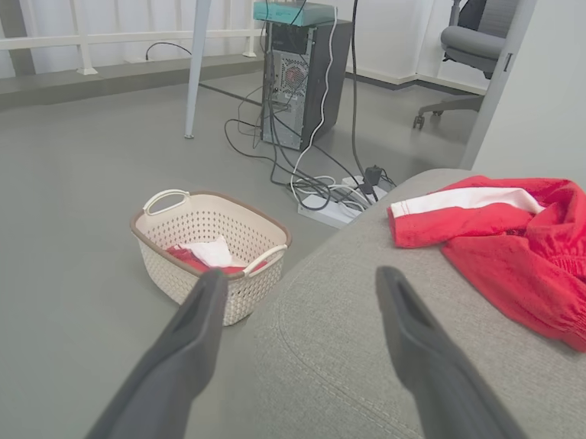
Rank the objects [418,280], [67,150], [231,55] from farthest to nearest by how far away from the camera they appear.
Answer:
[231,55]
[67,150]
[418,280]

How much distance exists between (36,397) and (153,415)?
2.263ft

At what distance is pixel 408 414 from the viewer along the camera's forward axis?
0.226 m

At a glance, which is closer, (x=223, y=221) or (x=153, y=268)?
(x=153, y=268)

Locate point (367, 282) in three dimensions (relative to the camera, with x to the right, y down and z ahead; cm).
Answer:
(6.5, 5.6, 32.2)

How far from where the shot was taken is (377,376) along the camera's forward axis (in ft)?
0.812

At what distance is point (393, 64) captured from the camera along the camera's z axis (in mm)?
2886

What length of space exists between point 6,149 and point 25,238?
603mm

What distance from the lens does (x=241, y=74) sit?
2658 millimetres

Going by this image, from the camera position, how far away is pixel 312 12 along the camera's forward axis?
1282mm

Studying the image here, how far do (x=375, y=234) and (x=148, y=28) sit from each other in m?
2.124

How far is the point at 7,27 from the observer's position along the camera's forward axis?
1.612m

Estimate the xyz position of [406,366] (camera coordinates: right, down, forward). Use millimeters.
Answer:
(25, 32, 79)

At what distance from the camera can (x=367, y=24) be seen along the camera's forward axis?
9.425 ft

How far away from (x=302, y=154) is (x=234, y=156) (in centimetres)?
28.0

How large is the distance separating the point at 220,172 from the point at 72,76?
3.420 feet

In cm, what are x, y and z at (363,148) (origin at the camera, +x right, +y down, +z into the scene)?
(33.1, -33.3, 179.8)

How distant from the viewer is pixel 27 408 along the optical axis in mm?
557

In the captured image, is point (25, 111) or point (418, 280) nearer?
point (418, 280)

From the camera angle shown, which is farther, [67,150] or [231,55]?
[231,55]

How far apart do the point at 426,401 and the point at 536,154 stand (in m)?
0.888

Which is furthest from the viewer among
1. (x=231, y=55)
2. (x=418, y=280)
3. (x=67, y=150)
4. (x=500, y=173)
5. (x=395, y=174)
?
(x=231, y=55)

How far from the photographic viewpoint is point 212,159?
56.50 inches
